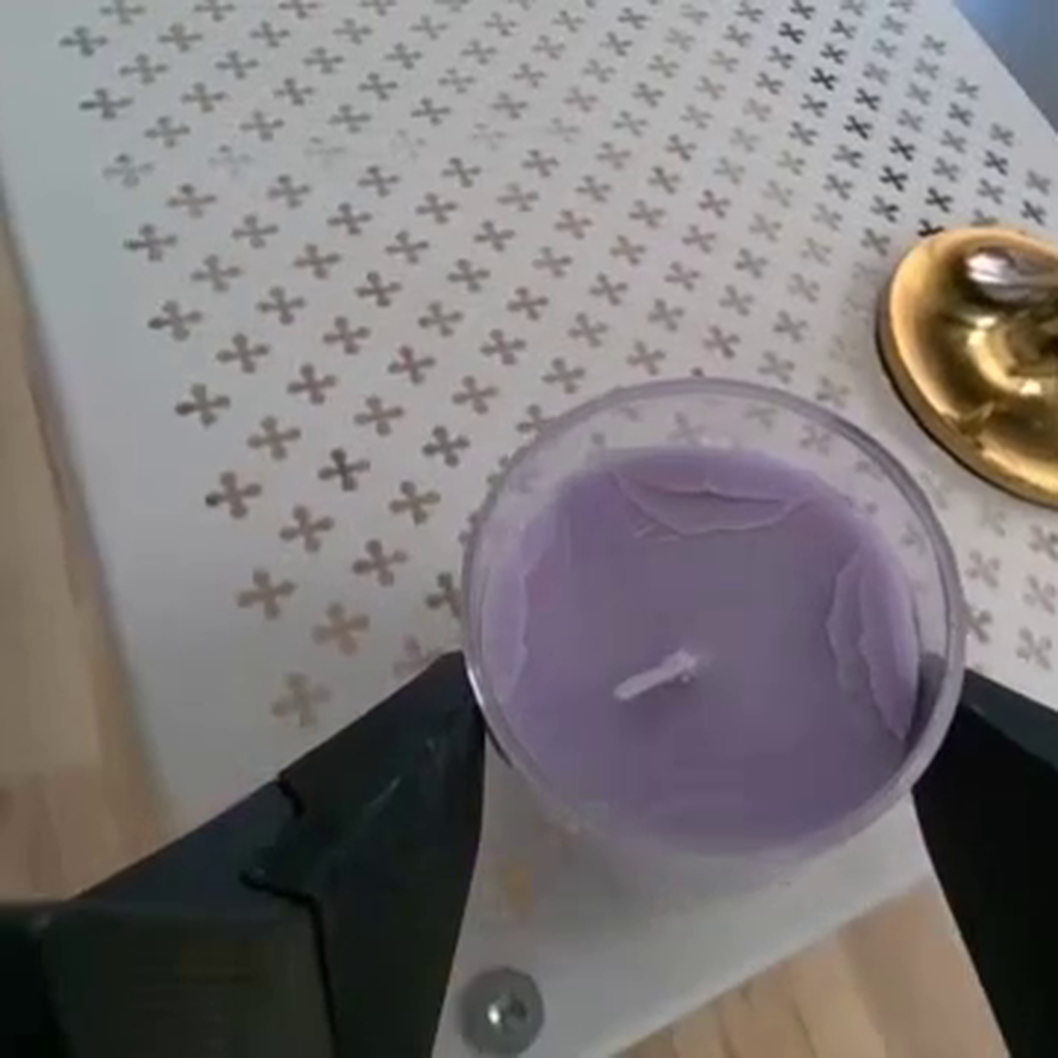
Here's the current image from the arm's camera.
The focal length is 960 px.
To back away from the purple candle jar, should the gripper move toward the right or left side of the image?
left
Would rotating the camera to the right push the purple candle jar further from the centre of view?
no
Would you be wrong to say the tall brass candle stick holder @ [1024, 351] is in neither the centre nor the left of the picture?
no
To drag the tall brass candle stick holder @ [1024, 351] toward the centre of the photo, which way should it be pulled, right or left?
left
